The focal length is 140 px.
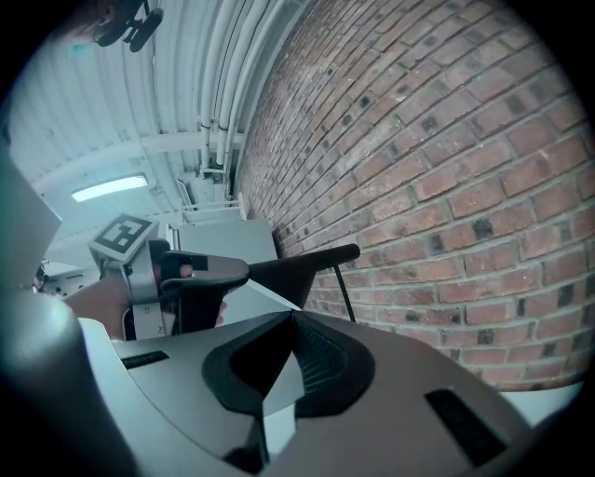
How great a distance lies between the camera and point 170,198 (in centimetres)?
199.8

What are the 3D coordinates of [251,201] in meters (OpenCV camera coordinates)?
(-0.434, -0.352, 1.283)

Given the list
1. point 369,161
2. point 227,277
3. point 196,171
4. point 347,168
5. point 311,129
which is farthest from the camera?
point 196,171

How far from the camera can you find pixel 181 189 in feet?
5.444

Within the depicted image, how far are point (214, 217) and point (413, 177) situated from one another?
153.5cm

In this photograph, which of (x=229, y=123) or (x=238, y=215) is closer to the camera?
(x=229, y=123)

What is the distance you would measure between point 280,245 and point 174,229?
586mm

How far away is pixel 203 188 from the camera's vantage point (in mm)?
1750

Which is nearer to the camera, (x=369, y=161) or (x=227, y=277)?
(x=227, y=277)

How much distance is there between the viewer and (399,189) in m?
0.276

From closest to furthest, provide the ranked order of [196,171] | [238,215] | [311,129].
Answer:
1. [311,129]
2. [238,215]
3. [196,171]

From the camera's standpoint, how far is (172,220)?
2484 millimetres

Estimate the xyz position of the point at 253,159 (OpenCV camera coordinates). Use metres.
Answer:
(-0.375, -0.679, 1.093)

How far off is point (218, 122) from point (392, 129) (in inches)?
56.56

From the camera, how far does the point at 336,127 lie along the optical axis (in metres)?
0.382

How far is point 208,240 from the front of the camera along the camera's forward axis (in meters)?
0.610

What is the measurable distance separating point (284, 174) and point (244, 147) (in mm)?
1034

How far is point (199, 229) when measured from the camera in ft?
1.977

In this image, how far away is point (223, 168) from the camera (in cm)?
146.4

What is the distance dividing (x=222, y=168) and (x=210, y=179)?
285 millimetres

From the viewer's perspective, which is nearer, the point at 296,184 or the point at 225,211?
the point at 296,184

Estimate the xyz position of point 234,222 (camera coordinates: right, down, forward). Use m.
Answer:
(-0.333, -0.086, 0.701)

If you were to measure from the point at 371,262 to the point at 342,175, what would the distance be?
0.277 metres
